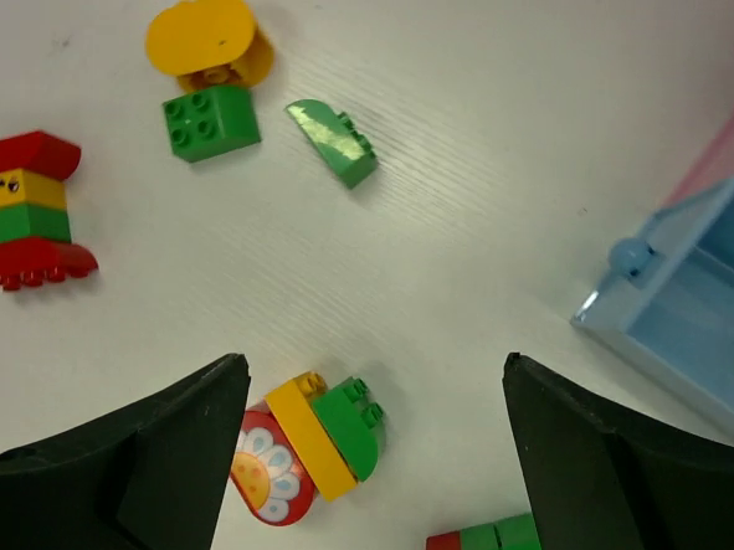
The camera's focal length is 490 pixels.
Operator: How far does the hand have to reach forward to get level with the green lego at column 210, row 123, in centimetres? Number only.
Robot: 16.4
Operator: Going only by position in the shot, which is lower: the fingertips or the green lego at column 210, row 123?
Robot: the fingertips
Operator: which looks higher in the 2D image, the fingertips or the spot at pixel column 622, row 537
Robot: the fingertips
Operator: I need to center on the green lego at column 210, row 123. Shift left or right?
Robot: left
